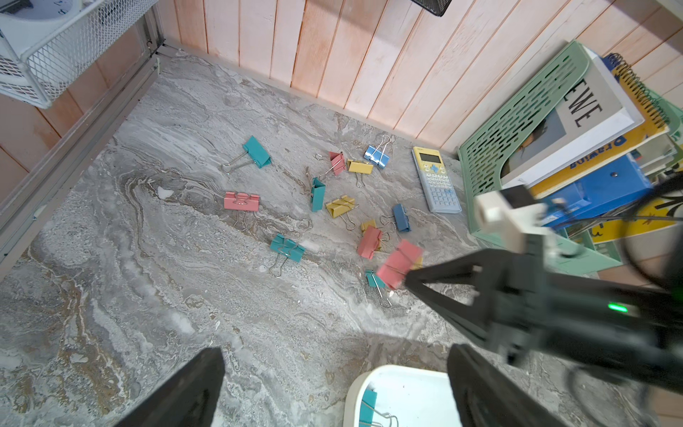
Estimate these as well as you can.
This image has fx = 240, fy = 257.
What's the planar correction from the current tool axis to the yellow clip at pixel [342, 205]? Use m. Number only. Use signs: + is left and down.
(-0.013, +0.086)
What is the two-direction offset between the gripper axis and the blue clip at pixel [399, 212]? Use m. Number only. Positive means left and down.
(-0.125, +0.113)
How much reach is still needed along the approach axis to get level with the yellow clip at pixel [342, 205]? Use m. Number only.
0.330
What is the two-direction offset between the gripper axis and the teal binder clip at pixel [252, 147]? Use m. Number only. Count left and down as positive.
(+0.147, -0.002)
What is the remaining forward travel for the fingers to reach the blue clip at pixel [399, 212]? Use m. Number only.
0.359
